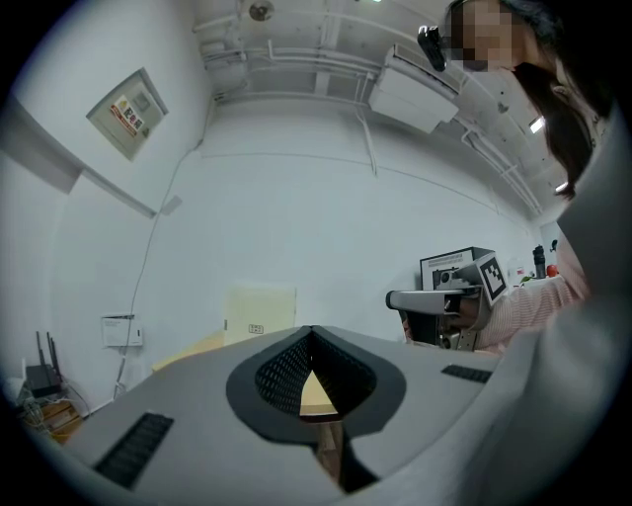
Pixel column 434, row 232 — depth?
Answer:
117.7 centimetres
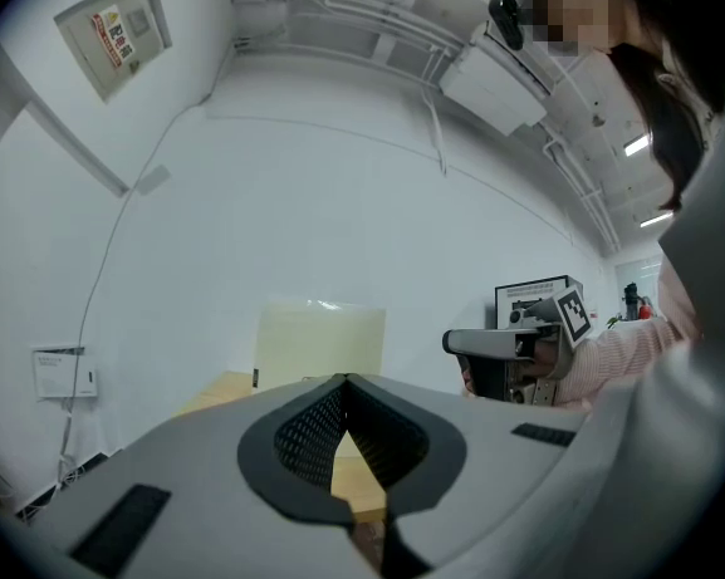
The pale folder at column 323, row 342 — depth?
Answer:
33.5 centimetres
